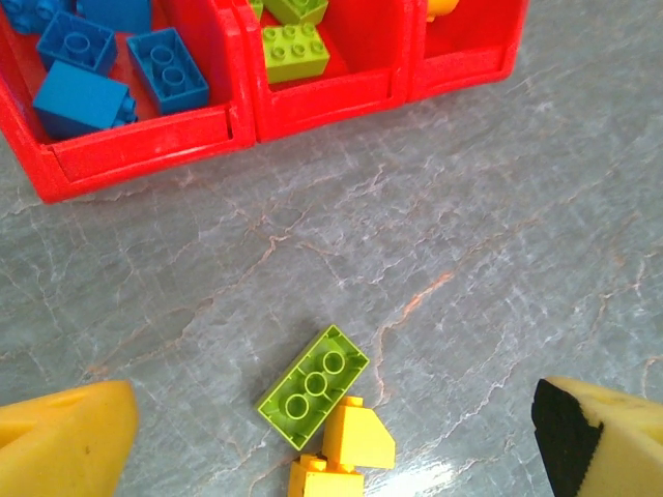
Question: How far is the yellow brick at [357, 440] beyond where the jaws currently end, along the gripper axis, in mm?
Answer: Looks like 82 mm.

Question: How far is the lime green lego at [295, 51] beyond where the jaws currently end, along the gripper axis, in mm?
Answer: Looks like 250 mm.

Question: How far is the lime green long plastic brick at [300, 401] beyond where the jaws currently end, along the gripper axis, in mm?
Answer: Looks like 97 mm.

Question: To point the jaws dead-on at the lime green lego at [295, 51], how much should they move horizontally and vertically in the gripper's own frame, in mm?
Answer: You'd move 27 mm to the left and 73 mm up.

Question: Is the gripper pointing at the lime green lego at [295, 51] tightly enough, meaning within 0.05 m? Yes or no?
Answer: no

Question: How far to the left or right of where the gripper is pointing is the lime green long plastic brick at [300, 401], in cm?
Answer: About 1.7 cm to the left, I think.

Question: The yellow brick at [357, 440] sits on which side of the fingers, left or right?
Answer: From what I can see, right.

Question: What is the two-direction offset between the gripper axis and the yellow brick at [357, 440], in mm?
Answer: The in-plane displacement from the gripper axis to the yellow brick at [357, 440] amounts to 14 mm to the right and 114 mm down.

